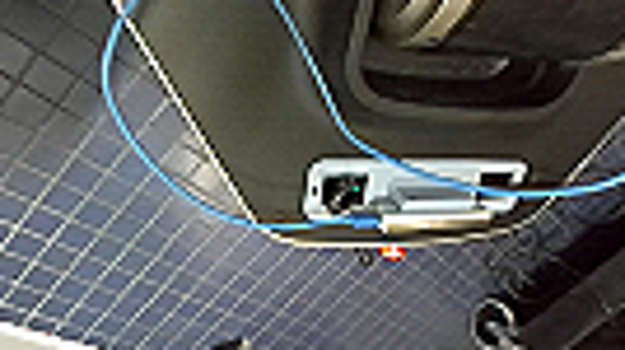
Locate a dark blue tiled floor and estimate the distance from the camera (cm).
(90, 235), 65.0 cm
